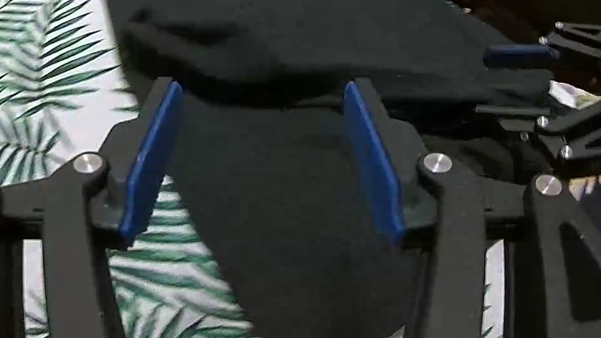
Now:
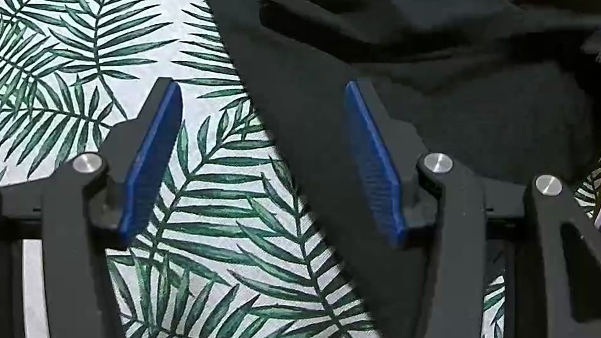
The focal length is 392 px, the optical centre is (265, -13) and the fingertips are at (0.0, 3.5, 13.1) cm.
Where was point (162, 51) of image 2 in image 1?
[103, 79]
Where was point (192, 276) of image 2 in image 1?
[140, 299]
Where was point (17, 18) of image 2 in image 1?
out of view
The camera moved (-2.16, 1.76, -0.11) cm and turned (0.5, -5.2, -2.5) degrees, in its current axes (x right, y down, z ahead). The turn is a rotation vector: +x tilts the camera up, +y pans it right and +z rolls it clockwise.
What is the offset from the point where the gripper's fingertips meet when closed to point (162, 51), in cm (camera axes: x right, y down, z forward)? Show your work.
In image 1: (103, 79)
Lens distortion: too large to triangulate
Estimated depth ≈ 26.0 cm
Right of the camera ≈ -7.0 cm
Down from the camera ≈ 4.4 cm
From the fingertips = (right, down, depth) - fingertips = (-7.0, 4.4, 26.0) - (0.0, 3.5, 13.1) = (-7.0, 0.9, 12.9) cm
Between the fingers? no
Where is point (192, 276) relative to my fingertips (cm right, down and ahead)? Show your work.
In image 1: (140, 299)
Lens distortion: too large to triangulate
Estimated depth ≈ 14.6 cm
Right of the camera ≈ -3.4 cm
Down from the camera ≈ 13.7 cm
From the fingertips = (right, down, depth) - fingertips = (-3.4, 13.7, 14.6) - (0.0, 3.5, 13.1) = (-3.4, 10.2, 1.5) cm
Between the fingers? no
